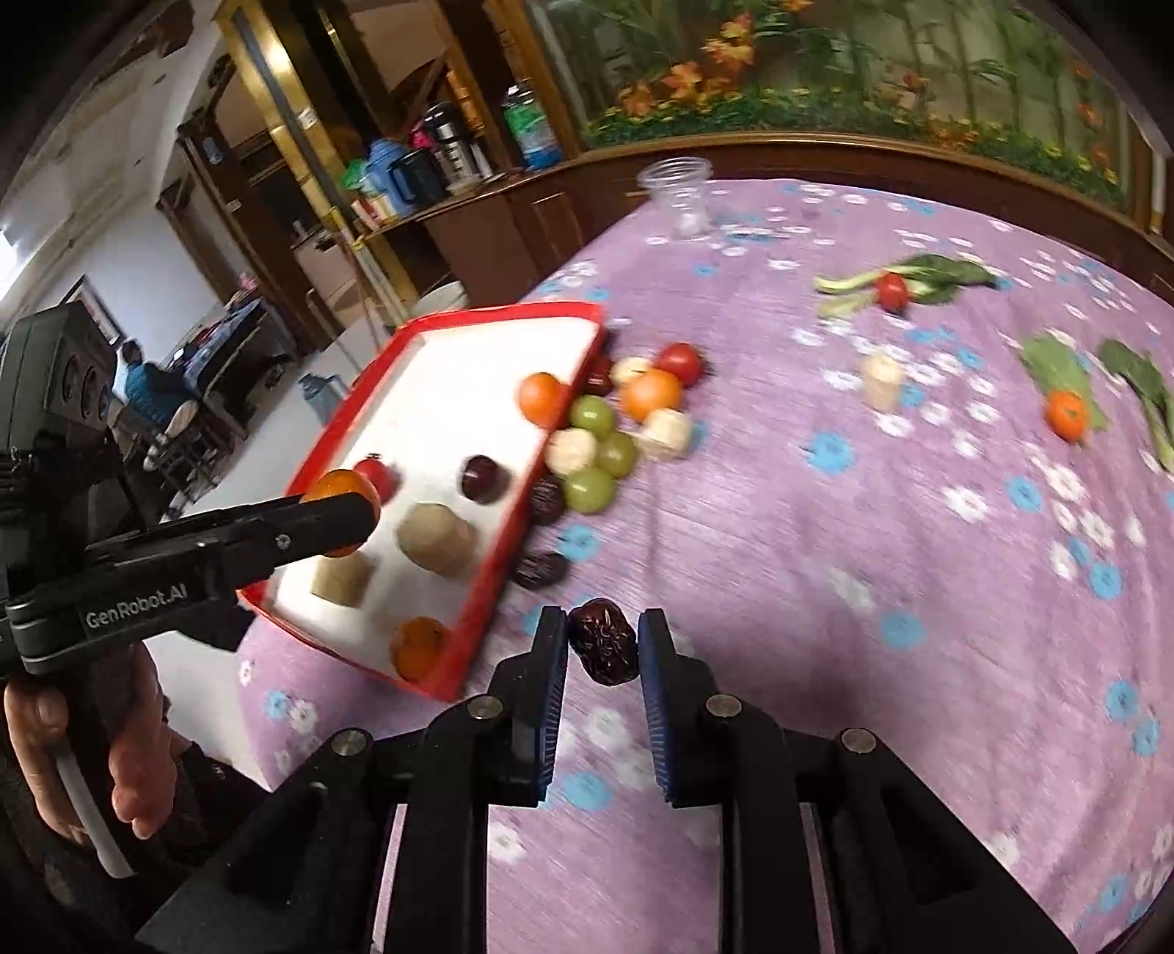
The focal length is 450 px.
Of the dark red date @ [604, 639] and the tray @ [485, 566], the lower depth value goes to the dark red date.
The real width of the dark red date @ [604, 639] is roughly 17mm.
